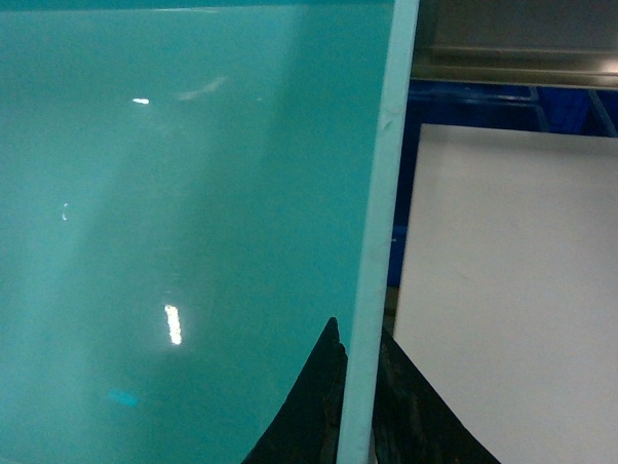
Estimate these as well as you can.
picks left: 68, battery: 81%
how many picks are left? There are 68 picks left.
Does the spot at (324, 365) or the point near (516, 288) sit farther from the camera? The point near (516, 288)
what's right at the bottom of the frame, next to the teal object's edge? dark pointed gripper tips
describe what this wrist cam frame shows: A close-up of a shiny teal object with a pale rim fills the left side, with dark gripper tips at the bottom and a flat whitish surface, some blue and a metallic strip on the right.
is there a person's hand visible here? no, no hand in view
